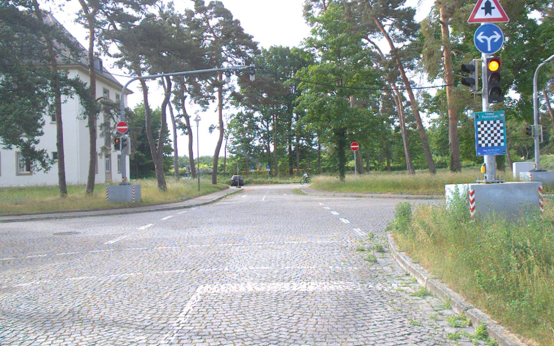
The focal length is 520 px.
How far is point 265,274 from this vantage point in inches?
310

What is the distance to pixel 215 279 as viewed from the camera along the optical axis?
25.2ft

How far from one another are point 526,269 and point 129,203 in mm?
23475

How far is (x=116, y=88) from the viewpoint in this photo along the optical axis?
203ft

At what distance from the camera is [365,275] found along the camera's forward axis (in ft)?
25.3

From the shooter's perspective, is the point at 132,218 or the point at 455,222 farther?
the point at 132,218

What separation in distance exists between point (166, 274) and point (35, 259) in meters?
4.57

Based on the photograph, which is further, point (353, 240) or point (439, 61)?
point (439, 61)

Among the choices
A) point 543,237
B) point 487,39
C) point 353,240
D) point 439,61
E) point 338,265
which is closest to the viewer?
point 543,237

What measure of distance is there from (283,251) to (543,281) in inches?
214

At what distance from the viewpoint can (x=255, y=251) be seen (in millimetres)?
10153

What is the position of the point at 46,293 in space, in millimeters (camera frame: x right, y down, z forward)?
(-3281, 1630, 7507)

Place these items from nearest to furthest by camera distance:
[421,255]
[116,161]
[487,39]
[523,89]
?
[421,255], [487,39], [523,89], [116,161]

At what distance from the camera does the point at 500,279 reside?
577 cm

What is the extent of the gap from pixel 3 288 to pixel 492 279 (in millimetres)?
7304

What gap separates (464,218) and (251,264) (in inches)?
141

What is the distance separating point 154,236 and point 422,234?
292 inches

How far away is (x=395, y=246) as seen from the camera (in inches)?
378

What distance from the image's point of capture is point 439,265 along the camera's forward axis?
7.33 m

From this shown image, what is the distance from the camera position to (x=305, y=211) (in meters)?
20.0

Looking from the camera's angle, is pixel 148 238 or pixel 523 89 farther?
pixel 523 89

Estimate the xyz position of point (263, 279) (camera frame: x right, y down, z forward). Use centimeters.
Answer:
(-20, 151, 779)

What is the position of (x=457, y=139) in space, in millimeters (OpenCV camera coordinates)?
(11944, -2109, 34072)
